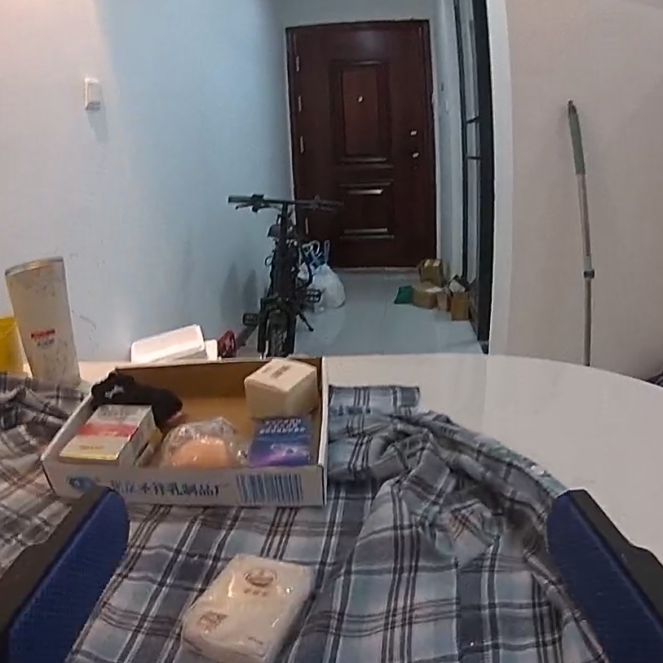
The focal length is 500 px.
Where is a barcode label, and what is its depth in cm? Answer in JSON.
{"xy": [260, 488], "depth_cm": 36.3}
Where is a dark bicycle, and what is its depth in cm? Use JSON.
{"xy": [274, 322], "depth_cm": 210.7}
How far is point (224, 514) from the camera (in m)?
0.362
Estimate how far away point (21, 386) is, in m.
0.477
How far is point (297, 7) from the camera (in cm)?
352.2
